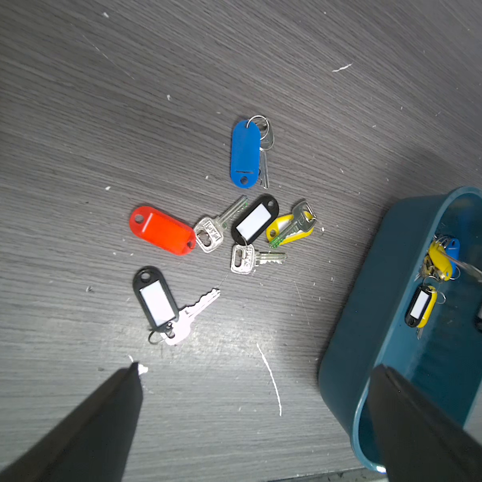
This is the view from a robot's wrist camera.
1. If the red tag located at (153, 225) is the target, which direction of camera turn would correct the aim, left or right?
Left
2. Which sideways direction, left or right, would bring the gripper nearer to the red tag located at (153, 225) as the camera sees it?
Left
